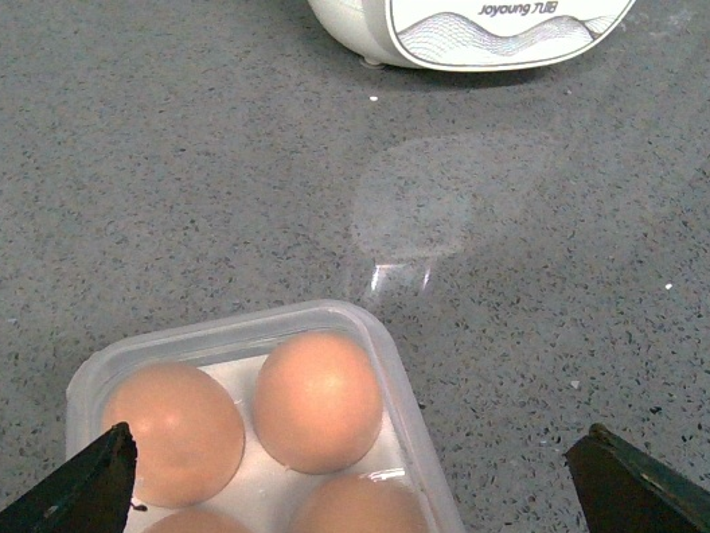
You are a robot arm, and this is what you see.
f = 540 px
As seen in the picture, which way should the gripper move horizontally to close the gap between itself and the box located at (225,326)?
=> left
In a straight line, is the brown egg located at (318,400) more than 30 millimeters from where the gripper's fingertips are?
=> yes
